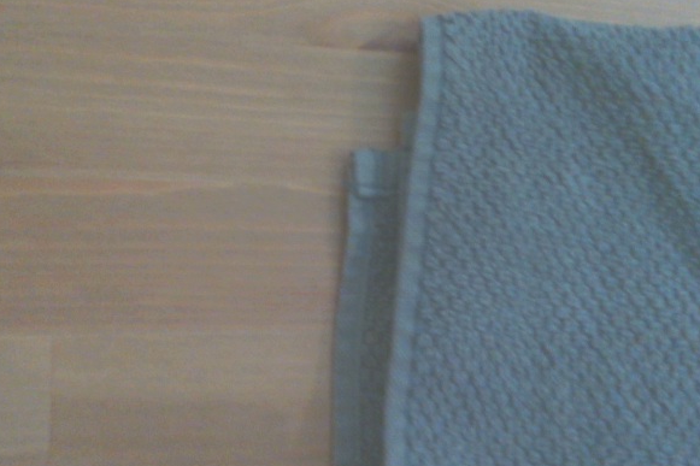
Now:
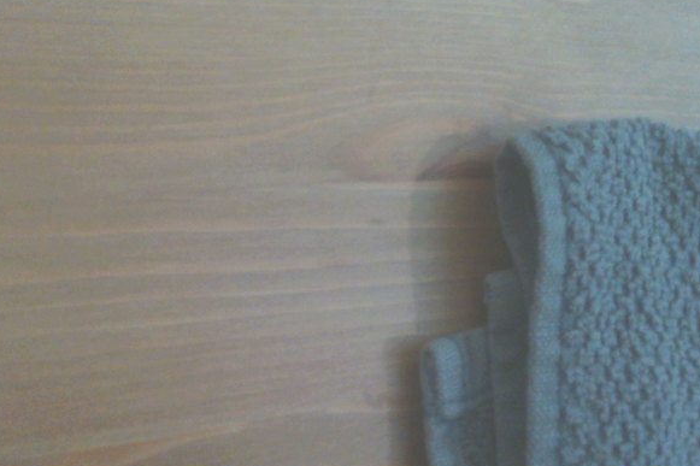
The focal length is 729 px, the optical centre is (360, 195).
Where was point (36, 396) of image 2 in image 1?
[106, 150]
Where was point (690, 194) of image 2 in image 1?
[556, 62]
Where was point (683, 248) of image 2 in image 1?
[551, 103]
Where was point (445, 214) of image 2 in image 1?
[380, 74]
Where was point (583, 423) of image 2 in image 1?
[444, 197]
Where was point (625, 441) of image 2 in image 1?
[475, 214]
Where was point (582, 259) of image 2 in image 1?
[452, 93]
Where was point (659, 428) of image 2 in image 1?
[505, 211]
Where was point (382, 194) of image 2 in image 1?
[335, 56]
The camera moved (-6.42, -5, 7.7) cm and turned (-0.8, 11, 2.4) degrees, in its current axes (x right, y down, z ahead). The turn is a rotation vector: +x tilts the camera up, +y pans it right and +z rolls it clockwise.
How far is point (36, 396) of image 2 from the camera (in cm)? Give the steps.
Same point in image 1: (106, 150)
Lens distortion: small
Without the rotation = (106, 150) rotated by (0.8, -11, -2.4) degrees = (-67, 150)
Parallax in y = 150 - 396 = -246 px
Pixels from centre = 150 - 195 = -45 px
Depth = (focal length * move down - pixels from centre * move ahead) / parallax = (729 * (-5) - (-45) * 7.7) / (-246) = (-3645 - (-346.5)) / (-246) = -3298.5 / (-246) = 13.4 cm
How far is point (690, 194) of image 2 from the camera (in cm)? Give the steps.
Same point in image 1: (556, 62)
Lens distortion: small
Without the rotation = (556, 62) rotated by (0.8, -11, -2.4) degrees = (406, 51)
Parallax in x = 406 - 690 = -284 px
Pixels from centre = 406 - 360 = 46 px
Depth = (focal length * move right - pixels from centre * move ahead) / parallax = (729 * (-6.42) - 46 * 7.7) / (-284) = (-4680.18 - 354.2) / (-284) = -5034.38 / (-284) = 17.7 cm
